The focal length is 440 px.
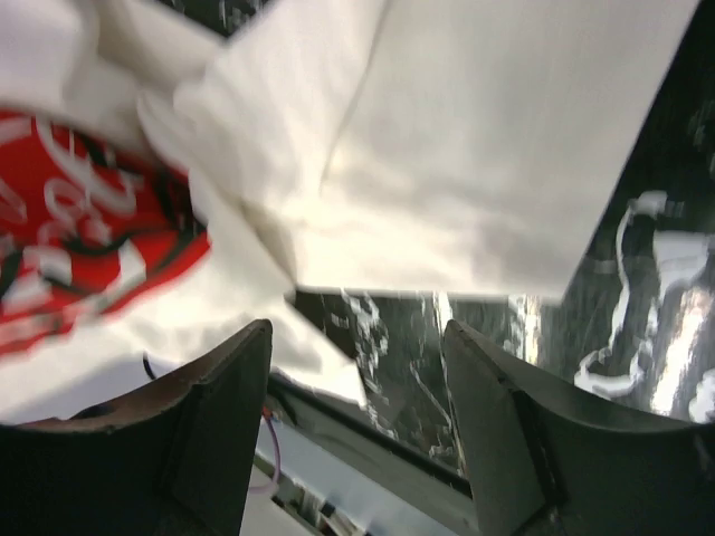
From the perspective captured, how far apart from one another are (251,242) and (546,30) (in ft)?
0.505

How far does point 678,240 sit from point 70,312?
0.209 metres

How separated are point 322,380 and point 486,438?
0.244 m

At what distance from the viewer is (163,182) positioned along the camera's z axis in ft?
0.626

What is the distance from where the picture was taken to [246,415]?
117mm

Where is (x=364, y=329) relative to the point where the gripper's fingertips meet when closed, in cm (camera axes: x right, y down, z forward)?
(0.3, 1.6, 12.6)

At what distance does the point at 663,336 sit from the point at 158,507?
0.509 ft

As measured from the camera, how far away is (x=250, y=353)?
12.0cm

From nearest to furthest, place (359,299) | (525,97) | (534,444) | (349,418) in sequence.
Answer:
(534,444), (525,97), (359,299), (349,418)

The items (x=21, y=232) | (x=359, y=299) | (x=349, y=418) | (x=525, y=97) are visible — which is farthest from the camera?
(x=349, y=418)

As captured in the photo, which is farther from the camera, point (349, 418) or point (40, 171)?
point (349, 418)

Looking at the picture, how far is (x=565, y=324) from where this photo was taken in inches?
6.67

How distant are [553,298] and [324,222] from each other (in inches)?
4.32

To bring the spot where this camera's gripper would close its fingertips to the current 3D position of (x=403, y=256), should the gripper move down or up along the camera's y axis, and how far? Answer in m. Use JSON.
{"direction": "up", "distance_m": 0.027}

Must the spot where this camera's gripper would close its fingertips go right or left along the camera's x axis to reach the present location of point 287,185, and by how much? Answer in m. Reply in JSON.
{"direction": "left", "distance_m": 0.034}

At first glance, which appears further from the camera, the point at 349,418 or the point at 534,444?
the point at 349,418

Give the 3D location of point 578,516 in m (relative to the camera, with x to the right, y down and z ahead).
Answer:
(0.032, 0.036, 0.064)

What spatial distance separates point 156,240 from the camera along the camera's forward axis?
17.3cm

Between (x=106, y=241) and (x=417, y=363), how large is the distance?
17.6 cm

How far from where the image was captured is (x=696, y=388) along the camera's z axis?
151 millimetres

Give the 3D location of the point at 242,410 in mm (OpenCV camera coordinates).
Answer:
(-31, 36, 113)

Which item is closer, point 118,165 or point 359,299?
point 118,165

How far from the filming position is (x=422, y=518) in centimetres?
50.3

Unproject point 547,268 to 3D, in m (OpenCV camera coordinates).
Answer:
(0.067, -0.002, 0.156)

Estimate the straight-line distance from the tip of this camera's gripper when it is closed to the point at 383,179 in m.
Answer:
0.063

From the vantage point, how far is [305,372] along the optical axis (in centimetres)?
32.1

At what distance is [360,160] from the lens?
17.4 centimetres
